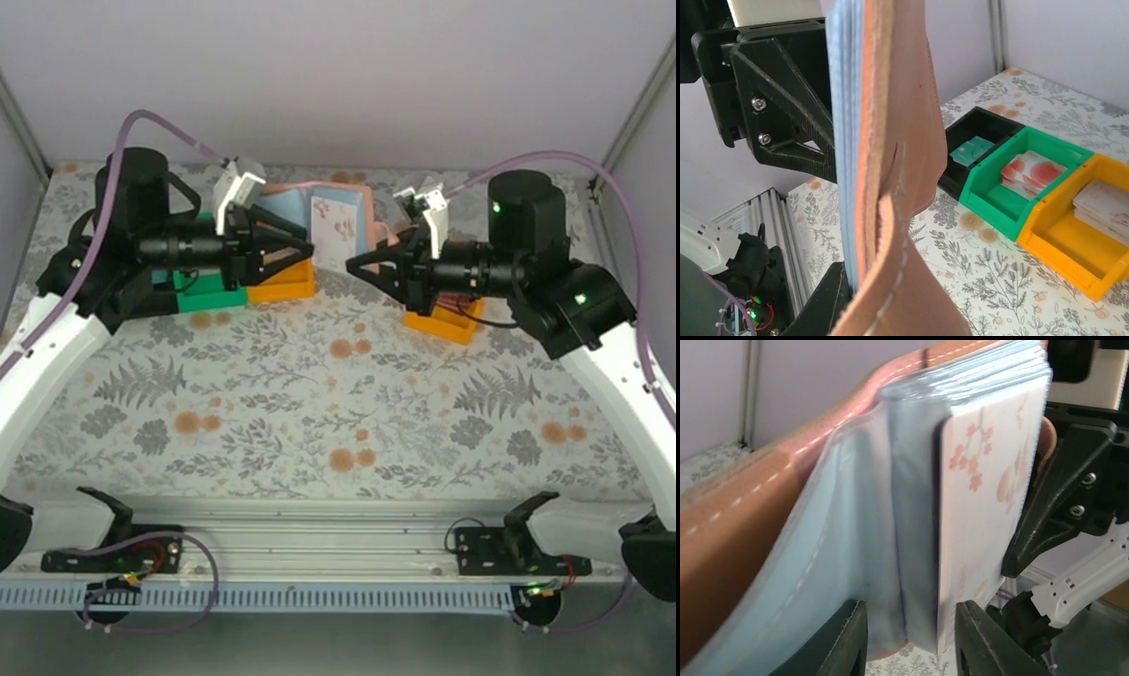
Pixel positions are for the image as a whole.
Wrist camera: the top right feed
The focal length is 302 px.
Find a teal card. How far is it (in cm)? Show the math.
Location: (968, 149)
Edge pixels: (956, 162), (986, 139)
Span in pixels = sqrt((986 - 956)**2 + (162 - 139)**2) = 38 px
Actual span ~ 8.3 cm
Distance = focal length * actual span / span in pixels = 302 * 8.3 / 38 = 66.0 cm
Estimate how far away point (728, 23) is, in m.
0.210
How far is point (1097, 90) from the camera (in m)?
0.627
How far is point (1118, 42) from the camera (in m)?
0.542
